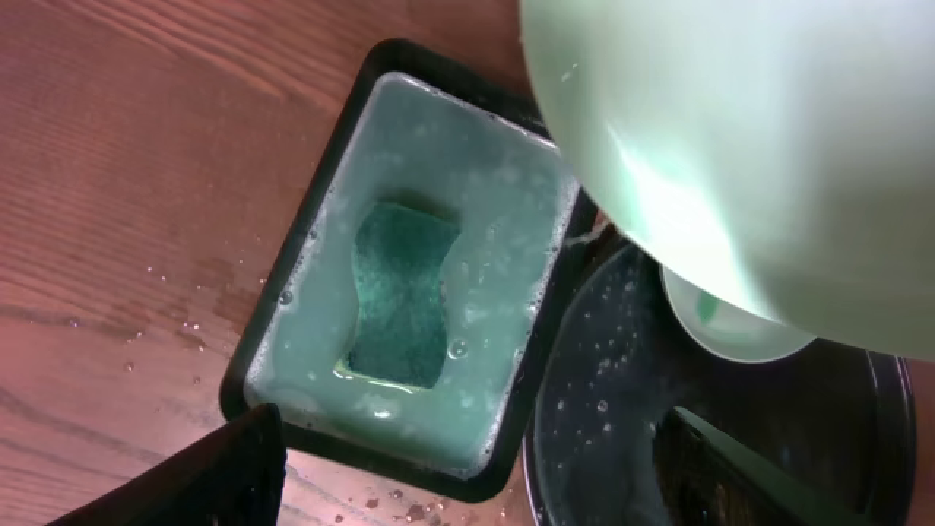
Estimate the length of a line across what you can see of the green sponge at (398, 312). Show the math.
Physical size ~ 11.6 cm
Opposite edges: (391, 381), (410, 208)
Apparent size = sqrt((410 - 391)**2 + (381 - 208)**2) = 174 px
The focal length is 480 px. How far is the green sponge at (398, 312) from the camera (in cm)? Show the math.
Depth = focal length * physical size / apparent size = 480 * 11.6 / 174 = 32.0 cm
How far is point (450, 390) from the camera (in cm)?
33.7
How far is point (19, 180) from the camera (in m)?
0.294
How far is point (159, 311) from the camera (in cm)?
30.5
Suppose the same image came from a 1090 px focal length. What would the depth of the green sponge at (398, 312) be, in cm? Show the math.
Depth = focal length * physical size / apparent size = 1090 * 11.6 / 174 = 72.7 cm
